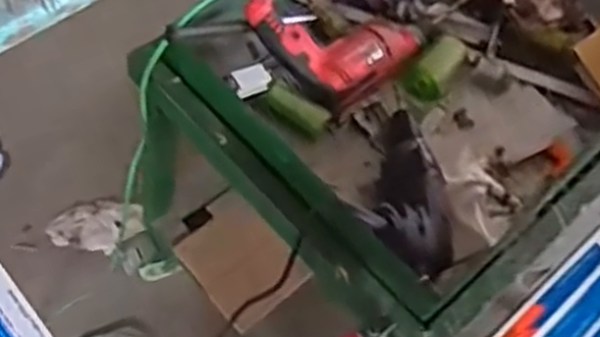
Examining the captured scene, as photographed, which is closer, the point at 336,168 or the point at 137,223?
the point at 336,168

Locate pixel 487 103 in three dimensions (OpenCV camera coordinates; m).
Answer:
(0.257, -0.091, 1.091)

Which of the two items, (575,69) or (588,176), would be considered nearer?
(588,176)

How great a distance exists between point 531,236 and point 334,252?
248 mm

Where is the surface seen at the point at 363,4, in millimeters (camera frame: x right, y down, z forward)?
(97, -251, 1171)

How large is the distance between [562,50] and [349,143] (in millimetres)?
364

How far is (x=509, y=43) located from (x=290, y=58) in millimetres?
372

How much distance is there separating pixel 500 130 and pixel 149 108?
48.1 centimetres

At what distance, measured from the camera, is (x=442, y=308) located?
2.932 ft

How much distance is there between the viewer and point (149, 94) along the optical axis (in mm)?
1032

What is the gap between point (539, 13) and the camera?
111.9 cm

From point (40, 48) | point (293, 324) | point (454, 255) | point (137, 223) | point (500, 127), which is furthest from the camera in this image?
point (40, 48)

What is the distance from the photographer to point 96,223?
1.632 m

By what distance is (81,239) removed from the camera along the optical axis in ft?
5.288

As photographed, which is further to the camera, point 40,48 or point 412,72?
point 40,48

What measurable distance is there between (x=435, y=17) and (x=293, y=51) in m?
0.250

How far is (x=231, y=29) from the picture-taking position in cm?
99.4

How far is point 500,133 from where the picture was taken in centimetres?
106.8

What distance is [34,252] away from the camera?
1.579m

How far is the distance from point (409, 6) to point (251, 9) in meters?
0.296

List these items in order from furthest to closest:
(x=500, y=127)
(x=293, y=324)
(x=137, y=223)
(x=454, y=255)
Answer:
(x=137, y=223), (x=293, y=324), (x=500, y=127), (x=454, y=255)

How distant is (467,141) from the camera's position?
3.428 ft

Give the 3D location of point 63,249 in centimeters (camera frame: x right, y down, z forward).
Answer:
(-49.8, 17.0, 158.6)
